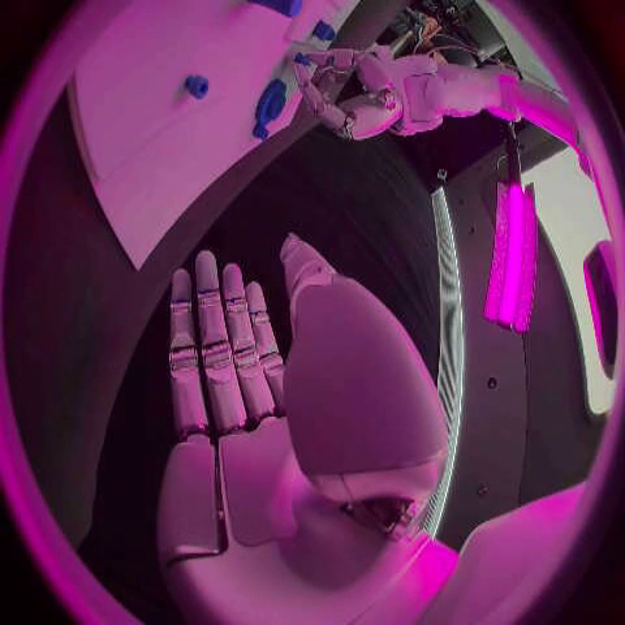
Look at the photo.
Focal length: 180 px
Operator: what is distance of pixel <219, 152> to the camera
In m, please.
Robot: 0.178 m.
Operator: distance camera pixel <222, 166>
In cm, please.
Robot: Depth: 20.6 cm.
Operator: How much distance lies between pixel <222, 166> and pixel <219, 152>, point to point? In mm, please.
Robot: I'd say 29 mm.
